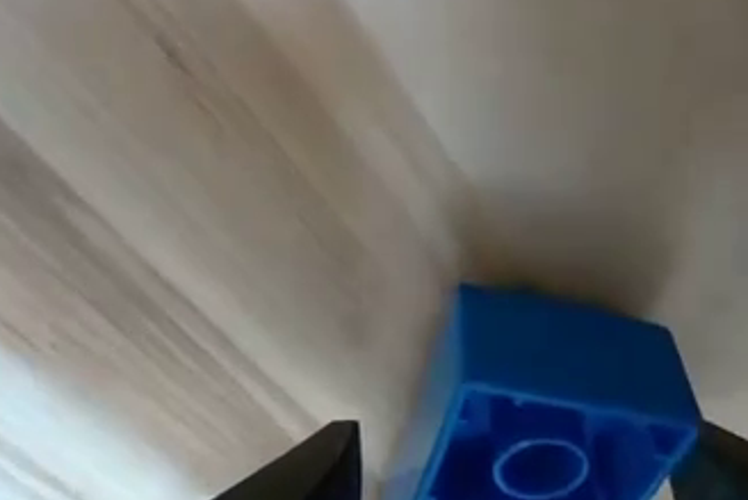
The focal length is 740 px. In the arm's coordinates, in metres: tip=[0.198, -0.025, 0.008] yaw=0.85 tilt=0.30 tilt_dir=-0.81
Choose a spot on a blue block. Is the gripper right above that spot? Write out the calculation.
Blue block: at (532, 485)
Where the gripper would land: (514, 458)
Gap right in the picture ≈ 0.003 m
Gap up in the picture ≈ -0.002 m
Picture right, in the arm's axes = (cos(yaw), sin(yaw)) = (cos(0.85), sin(0.85)) = (0.660, 0.751)
Picture up, in the arm's axes = (-sin(yaw), cos(yaw)) = (-0.751, 0.660)
Move = gap right × picture right + gap up × picture up = 0.003 × (0.660, 0.751) + (-0.002) × (-0.751, 0.660) = (0.003, 0.001) m
Target = tip + move = (0.198, -0.025) + (0.003, 0.001) = (0.201, -0.024) m
Distance to move = √(0.003² + 0.001²) = 0.003 m
Lined up (within 0.02 m)? 0.003 < 0.02, so yes
